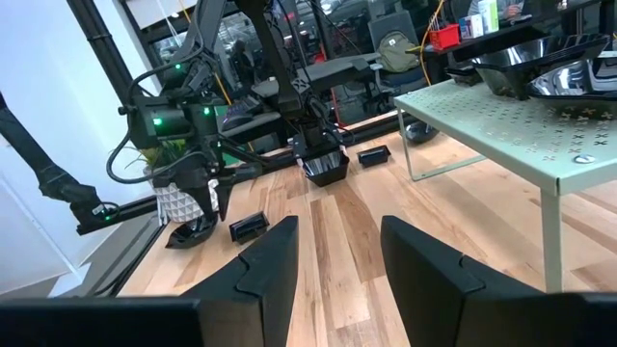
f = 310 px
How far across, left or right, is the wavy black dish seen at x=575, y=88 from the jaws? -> About 0.177 meters right, I think.
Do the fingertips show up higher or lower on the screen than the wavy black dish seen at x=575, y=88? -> In the camera image, the fingertips appear lower than the wavy black dish seen at x=575, y=88.
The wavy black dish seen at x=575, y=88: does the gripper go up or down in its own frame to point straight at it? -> You'd move up.
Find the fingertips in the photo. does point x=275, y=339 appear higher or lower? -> In the photo, point x=275, y=339 appears lower than the fingertips.
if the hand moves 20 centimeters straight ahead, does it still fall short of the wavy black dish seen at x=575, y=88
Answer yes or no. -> no
